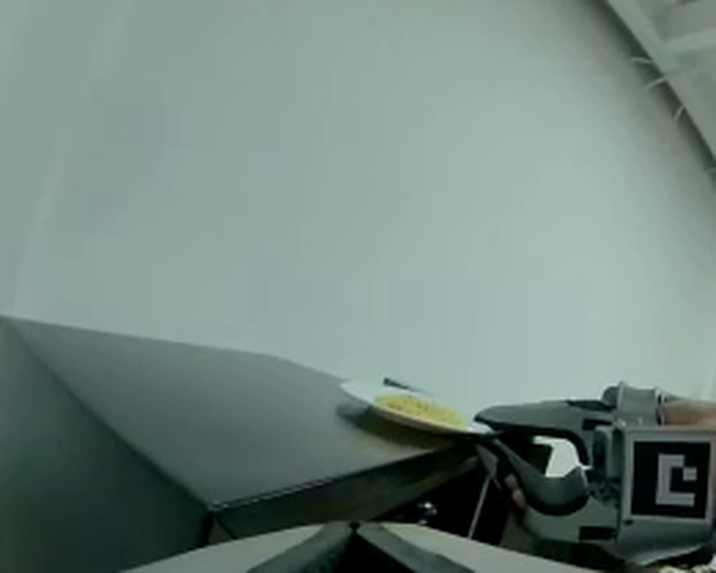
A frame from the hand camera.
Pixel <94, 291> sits 26.9 inches from the camera.
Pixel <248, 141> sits 32.5 inches from the camera.
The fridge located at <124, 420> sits 6.5 inches from the camera.
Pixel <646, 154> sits 67.0 inches from the camera.
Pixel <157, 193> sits 29.1 inches from the camera.
